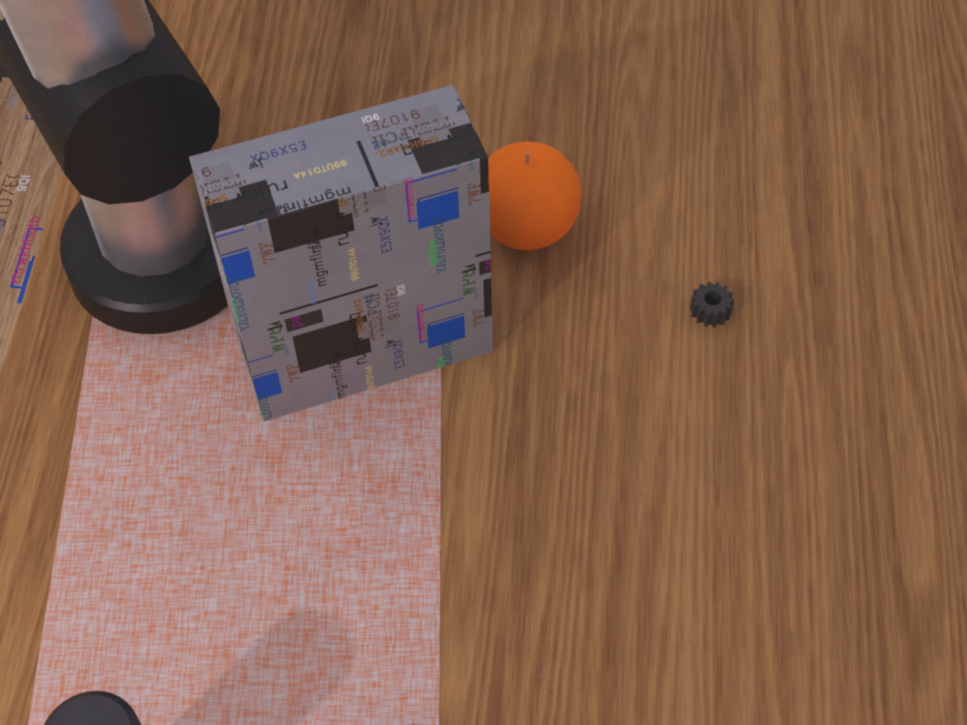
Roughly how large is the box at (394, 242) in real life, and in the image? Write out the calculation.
Physical size ≈ 17.2 cm
Opposite edges: (224, 289), (489, 217)
Size in pixels = √((489 − 224)² + (289 − 217)²) = 275 px
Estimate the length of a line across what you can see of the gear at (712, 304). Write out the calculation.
Physical size ≈ 2.9 cm
Opposite edges: (691, 301), (731, 307)
Size in pixels = √((731 − 691)² + (307 − 301)²) = 40 px
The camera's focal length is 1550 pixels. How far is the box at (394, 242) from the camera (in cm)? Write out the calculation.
Depth = focal length × physical size ÷ size in pixels = 1550 × 17.2 ÷ 275 = 96.9 cm
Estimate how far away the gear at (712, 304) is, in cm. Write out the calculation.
Depth = focal length × physical size ÷ size in pixels = 1550 × 2.9 ÷ 40 = 112.4 cm
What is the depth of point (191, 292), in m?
1.098
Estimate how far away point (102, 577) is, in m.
1.014
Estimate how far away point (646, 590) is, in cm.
100.3
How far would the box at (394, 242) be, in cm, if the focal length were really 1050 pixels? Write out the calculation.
Depth = focal length × physical size ÷ size in pixels = 1050 × 17.2 ÷ 275 = 65.7 cm
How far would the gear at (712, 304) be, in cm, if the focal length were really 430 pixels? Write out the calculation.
Depth = focal length × physical size ÷ size in pixels = 430 × 2.9 ÷ 40 = 31.2 cm
